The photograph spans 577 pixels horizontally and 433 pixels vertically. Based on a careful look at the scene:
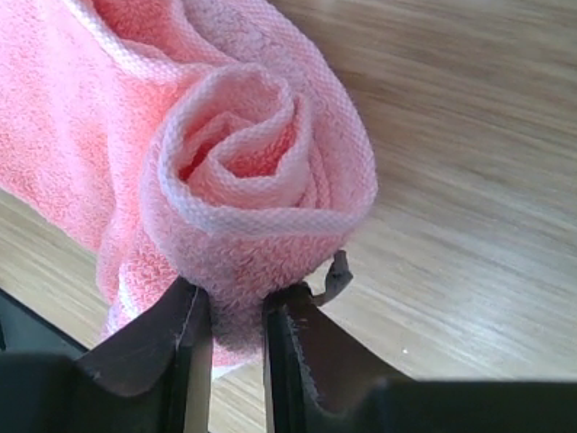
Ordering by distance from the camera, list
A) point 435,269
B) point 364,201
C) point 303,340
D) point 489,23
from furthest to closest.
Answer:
point 435,269, point 364,201, point 489,23, point 303,340

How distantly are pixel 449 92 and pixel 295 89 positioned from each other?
3.6 cm

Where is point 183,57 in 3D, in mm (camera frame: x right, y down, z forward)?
(-27, -40, 142)

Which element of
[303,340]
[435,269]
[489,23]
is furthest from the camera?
[435,269]

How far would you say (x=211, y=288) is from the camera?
11.8 cm

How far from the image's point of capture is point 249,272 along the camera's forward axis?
12.0cm

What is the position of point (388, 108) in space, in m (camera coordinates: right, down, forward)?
(0.024, -0.026, 0.138)

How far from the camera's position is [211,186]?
0.118 meters

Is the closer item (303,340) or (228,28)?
(303,340)

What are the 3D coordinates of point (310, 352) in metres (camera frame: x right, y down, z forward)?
(0.003, 0.020, 0.085)

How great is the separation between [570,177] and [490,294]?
42 mm

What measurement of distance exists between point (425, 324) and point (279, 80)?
0.286 feet

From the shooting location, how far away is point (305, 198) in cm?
12.9

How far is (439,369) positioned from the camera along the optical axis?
0.596ft

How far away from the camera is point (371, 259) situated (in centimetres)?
17.0

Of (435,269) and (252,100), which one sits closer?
(252,100)

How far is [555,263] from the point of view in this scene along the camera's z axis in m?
0.138

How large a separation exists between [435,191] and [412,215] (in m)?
0.011

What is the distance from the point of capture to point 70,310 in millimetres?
334

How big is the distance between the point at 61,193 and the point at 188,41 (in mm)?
100

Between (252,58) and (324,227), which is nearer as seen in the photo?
(324,227)

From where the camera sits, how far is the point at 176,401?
0.064 m
